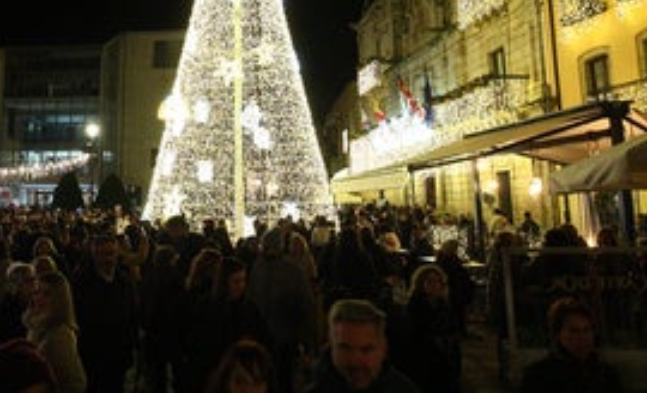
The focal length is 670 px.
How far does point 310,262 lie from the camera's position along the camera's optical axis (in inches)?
327

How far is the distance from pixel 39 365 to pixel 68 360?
7.60 feet

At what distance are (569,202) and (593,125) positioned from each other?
6524mm

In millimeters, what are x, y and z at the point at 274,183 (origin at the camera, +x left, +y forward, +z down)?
(1274, 16755, -345)

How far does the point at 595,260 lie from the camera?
775cm

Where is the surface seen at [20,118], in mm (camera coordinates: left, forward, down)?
(22681, 46857, -5731)

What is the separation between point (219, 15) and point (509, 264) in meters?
10.8

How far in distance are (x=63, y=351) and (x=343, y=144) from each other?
154 feet

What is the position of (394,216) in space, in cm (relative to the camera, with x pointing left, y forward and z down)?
(-214, 2232, 59)

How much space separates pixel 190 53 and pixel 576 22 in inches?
453

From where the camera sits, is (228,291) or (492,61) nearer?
(228,291)

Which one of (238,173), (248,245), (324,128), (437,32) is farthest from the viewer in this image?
(324,128)

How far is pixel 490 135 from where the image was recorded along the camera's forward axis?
13853 mm

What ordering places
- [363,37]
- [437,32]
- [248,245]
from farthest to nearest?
[363,37]
[437,32]
[248,245]

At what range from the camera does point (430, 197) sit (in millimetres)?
30801

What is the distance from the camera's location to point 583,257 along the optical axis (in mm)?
8118

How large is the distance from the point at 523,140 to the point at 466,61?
15809 mm

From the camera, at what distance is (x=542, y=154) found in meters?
16.3

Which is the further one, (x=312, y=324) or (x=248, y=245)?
(x=248, y=245)

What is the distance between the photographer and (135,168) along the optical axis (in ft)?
150

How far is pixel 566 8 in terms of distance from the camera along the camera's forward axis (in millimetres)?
20841

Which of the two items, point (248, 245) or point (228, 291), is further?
point (248, 245)

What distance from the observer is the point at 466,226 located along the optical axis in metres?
19.4
